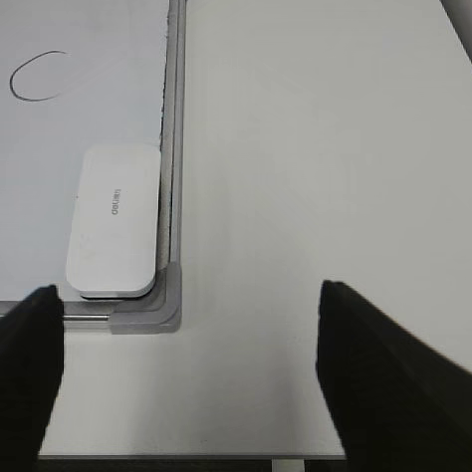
Am I, at my fingertips, closer than 4 inches to the grey corner cap at [162, 304]?

No.

